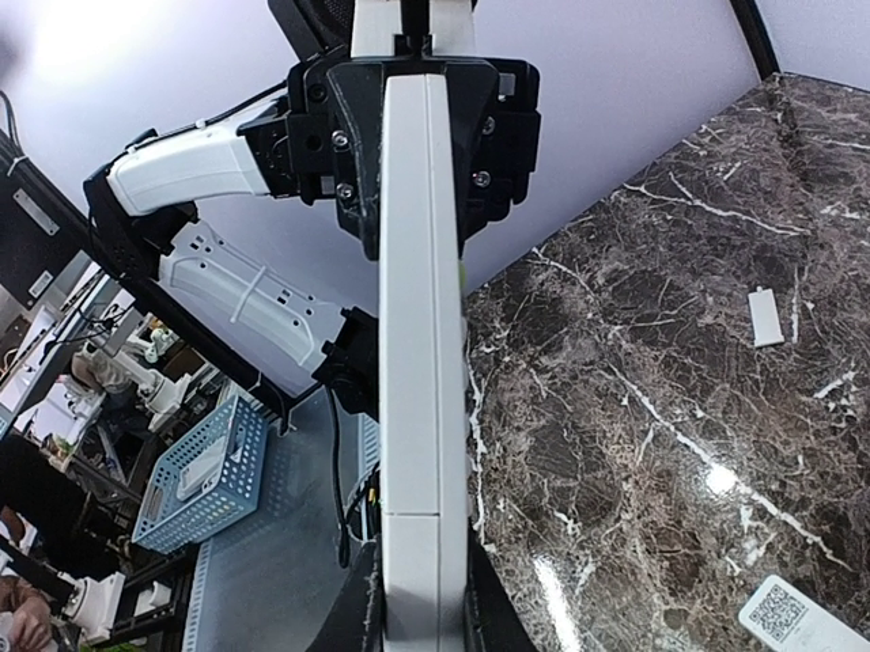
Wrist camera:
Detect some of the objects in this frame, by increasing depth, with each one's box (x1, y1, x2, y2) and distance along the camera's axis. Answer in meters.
small white rectangular block: [749, 288, 784, 348], 0.324 m
light blue plastic basket: [132, 397, 268, 554], 0.631 m
white tag with QR code: [29, 270, 54, 299], 0.632 m

